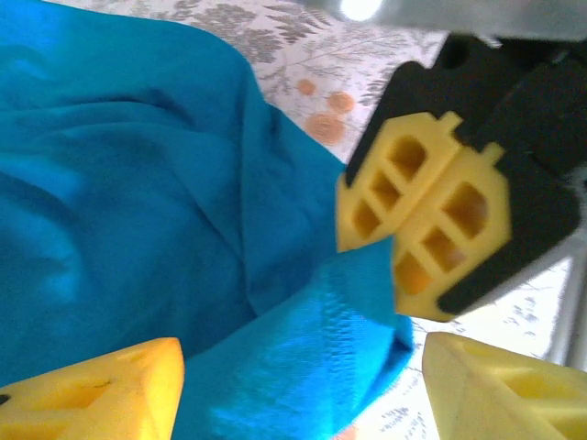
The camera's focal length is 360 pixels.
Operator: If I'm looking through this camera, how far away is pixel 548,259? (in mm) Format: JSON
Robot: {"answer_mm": 68}
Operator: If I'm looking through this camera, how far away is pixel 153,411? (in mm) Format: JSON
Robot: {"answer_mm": 76}
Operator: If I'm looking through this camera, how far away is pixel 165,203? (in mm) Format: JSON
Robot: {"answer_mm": 270}
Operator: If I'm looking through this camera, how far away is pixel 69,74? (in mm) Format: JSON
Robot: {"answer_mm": 297}
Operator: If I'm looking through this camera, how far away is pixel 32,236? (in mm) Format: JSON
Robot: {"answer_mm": 246}
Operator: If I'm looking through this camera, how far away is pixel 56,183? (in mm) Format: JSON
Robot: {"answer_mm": 252}
